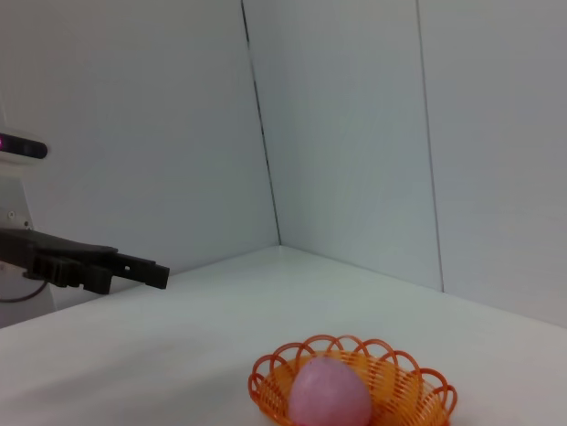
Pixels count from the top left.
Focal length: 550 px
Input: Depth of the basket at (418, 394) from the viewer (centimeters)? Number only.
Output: 42.8
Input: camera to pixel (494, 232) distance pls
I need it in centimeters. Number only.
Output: 59.6
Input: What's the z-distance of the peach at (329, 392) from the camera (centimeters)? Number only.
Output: 40.3
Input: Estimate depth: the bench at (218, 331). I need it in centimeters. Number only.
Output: 67.6
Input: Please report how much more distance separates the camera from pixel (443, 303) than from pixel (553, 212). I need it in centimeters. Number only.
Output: 12.5
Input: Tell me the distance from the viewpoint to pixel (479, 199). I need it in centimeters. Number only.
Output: 60.1
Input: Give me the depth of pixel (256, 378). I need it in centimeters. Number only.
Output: 47.2
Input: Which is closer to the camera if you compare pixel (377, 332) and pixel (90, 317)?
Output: pixel (377, 332)
